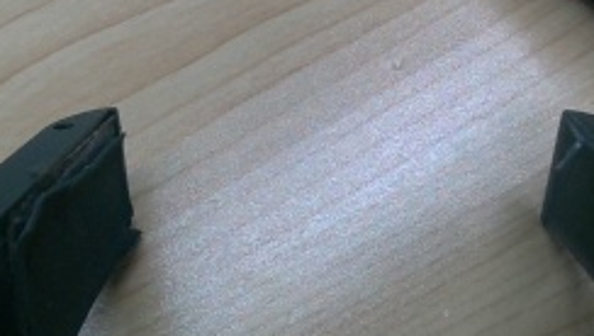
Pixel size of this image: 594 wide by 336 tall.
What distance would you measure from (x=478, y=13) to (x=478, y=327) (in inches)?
2.82

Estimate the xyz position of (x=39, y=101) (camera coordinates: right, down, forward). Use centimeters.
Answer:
(-5.5, -1.4, 11.4)

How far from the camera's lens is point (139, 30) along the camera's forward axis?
0.121m

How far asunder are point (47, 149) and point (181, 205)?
1.31 inches

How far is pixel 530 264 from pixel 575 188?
0.022 m

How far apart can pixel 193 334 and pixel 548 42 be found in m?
0.100

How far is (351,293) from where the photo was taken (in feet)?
0.325

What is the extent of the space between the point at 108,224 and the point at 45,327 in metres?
0.020

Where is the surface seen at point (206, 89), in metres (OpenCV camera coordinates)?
(-0.020, -0.017, 0.115)

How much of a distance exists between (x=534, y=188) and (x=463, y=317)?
0.031 meters

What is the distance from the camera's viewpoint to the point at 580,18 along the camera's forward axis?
12.3 cm

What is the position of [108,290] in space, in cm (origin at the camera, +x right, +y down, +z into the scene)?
(-3.5, 2.3, 9.9)

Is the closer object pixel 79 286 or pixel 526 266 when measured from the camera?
pixel 79 286

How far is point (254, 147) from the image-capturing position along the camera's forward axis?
11.0 centimetres

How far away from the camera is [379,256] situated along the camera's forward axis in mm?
102

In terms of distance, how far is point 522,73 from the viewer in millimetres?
117

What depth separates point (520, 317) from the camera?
9.7cm

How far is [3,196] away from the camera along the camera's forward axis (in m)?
0.066

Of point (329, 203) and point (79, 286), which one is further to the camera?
point (329, 203)

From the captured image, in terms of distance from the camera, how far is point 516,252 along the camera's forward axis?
10.2cm
